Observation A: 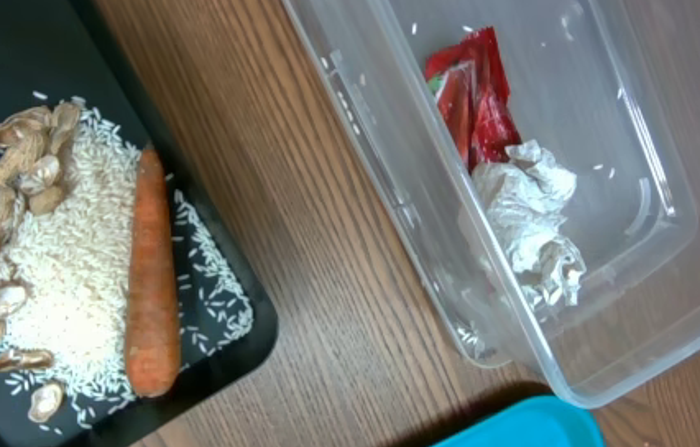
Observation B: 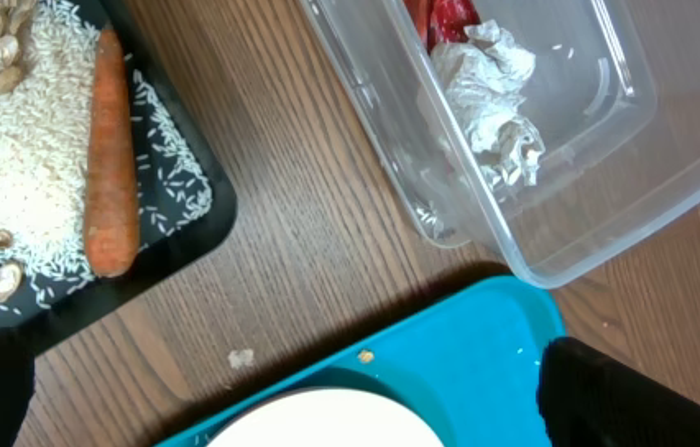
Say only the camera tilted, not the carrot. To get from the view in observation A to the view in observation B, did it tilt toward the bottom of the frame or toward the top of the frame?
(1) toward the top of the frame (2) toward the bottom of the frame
2
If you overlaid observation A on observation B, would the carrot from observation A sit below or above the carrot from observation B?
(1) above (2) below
2
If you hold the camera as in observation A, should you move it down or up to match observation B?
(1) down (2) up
1
